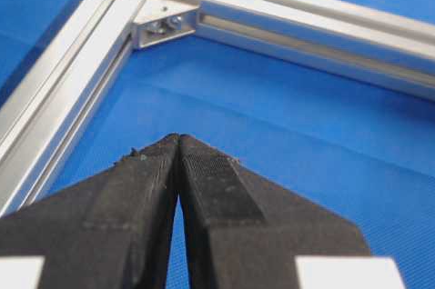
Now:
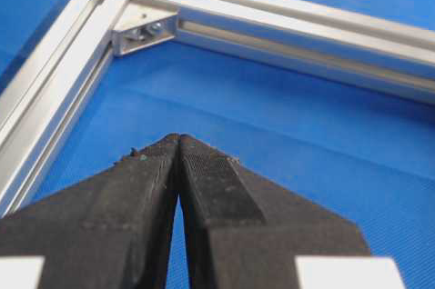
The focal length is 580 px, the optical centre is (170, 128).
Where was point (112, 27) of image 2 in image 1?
[132, 20]
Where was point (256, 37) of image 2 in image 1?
[278, 34]
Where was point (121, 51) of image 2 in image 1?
[140, 44]
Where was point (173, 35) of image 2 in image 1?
[194, 30]
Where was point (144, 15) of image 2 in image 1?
[165, 8]
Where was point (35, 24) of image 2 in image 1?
[53, 14]
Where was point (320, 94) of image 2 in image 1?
[342, 94]
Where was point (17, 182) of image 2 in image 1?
[33, 175]
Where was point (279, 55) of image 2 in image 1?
[301, 53]
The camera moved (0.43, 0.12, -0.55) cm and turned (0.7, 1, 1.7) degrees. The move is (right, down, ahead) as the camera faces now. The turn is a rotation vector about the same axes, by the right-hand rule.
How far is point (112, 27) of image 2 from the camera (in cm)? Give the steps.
In image 1: (132, 20)
Lens distortion: small
With the camera's turn undone = (132, 20) rotated by (-0.7, -1, -1.7) degrees = (119, 28)
Shift in x = 119 - 112 = 7 px, too small to triangulate
Depth ≈ 30.9 cm
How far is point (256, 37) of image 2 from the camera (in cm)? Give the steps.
In image 1: (278, 34)
Lens distortion: small
With the camera's turn undone = (278, 34) rotated by (-0.7, -1, -1.7) degrees = (265, 39)
Shift in x = 265 - 256 = 9 px, too small to triangulate
Depth ≈ 32.4 cm
